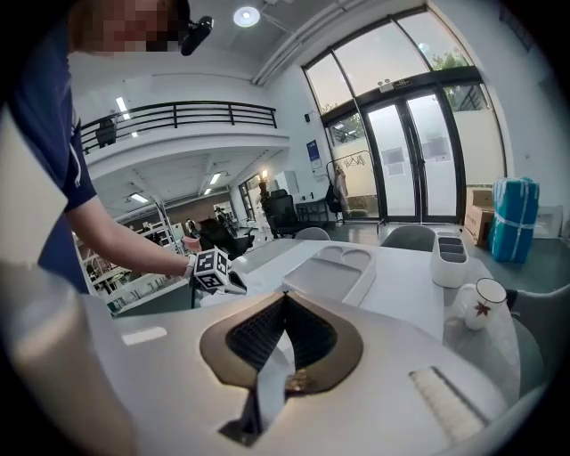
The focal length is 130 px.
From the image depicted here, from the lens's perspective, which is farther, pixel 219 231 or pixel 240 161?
pixel 240 161

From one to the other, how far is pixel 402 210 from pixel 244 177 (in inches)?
192.20

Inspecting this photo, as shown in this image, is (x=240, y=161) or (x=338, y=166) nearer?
(x=338, y=166)

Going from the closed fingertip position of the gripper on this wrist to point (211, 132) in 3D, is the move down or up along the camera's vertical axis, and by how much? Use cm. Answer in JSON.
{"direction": "up", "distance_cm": 183.4}

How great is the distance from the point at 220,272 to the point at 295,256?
0.431m

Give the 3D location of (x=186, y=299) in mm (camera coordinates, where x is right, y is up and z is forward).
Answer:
(-1646, -1211, 1741)

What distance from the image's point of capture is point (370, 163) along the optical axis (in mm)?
2221

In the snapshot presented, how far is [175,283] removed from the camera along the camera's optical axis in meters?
2.283

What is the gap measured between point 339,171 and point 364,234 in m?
1.352

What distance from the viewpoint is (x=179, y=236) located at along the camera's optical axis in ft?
14.447

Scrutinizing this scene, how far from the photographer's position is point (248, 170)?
468.8 centimetres

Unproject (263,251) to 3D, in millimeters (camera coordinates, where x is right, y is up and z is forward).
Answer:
(-156, -168, 861)

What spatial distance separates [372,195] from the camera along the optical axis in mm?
2444

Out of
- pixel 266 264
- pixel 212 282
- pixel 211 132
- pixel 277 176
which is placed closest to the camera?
pixel 212 282

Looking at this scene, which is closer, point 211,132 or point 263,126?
point 211,132

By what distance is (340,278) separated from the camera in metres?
0.318

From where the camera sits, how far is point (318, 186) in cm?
309.2

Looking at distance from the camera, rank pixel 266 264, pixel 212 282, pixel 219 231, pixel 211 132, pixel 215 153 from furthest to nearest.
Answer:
pixel 215 153 > pixel 211 132 > pixel 219 231 > pixel 266 264 > pixel 212 282

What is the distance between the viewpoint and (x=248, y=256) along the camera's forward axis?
0.845m

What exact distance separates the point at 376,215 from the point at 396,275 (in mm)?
2700

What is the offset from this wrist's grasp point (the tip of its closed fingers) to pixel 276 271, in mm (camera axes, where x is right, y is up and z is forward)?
(-41, -152, 483)

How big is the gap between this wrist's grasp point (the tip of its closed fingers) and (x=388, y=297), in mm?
362

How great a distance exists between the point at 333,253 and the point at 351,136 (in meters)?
2.960

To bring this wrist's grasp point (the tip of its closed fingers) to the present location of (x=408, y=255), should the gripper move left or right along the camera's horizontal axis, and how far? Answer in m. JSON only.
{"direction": "right", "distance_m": 0.475}

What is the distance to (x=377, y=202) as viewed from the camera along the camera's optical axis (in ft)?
7.956

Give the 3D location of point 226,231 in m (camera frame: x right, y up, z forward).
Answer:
(-0.792, -0.068, 1.678)

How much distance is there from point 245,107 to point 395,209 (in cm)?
410.8
